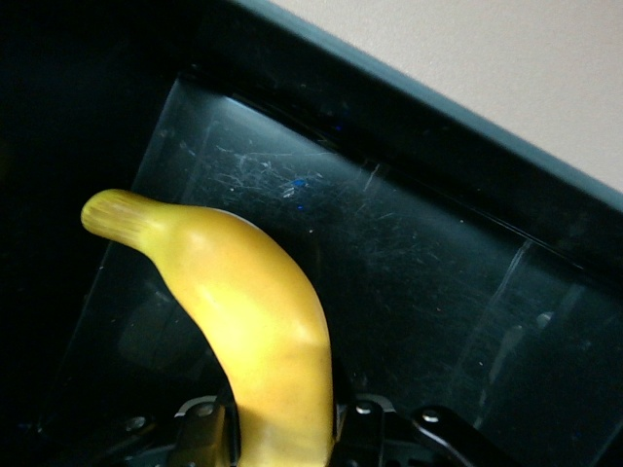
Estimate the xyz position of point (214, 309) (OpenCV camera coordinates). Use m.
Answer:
(-0.030, 0.021, 0.112)

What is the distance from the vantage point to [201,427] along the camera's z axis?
0.108 m

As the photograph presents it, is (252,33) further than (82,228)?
No

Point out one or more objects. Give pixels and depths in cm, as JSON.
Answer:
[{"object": "long curved yellow banana", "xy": [254, 332], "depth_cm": 11.1}]

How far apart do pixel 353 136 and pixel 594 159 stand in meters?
0.126

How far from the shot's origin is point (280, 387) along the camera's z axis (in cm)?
11.3

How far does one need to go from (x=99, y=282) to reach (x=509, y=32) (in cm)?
23.8

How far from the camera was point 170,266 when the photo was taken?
11.7cm

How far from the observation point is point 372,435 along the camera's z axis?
0.102 metres

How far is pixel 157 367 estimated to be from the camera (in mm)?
206

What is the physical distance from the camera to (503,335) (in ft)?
0.672

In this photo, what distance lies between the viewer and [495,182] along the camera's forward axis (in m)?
0.121

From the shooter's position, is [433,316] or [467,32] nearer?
[467,32]

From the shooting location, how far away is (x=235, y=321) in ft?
0.364

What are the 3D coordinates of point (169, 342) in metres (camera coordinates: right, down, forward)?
(-0.078, 0.057, 0.203)

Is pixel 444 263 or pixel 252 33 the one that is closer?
pixel 252 33

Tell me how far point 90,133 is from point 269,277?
0.091 meters

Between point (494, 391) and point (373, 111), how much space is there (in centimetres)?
18.0
